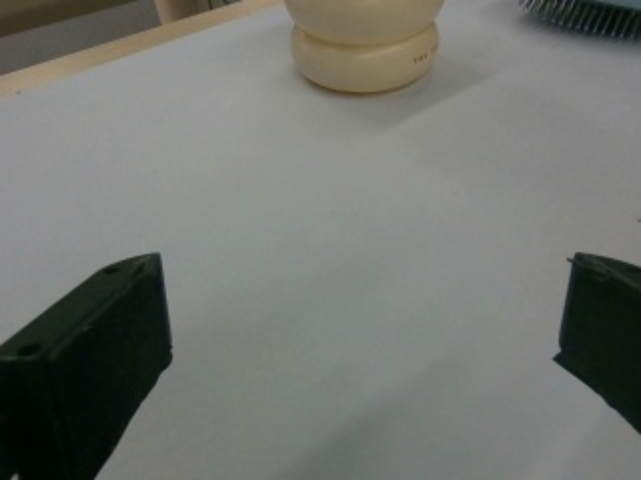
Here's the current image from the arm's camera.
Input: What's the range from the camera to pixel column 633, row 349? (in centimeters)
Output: Around 7 centimeters
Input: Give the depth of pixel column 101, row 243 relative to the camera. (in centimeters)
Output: Around 22 centimeters
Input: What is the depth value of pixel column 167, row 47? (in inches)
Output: Around 15 inches
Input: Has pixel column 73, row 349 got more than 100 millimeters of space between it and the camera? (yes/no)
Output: No
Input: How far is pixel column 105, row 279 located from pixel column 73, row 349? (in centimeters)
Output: Around 2 centimeters
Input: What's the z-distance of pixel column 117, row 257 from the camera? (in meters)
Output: Around 0.21 meters
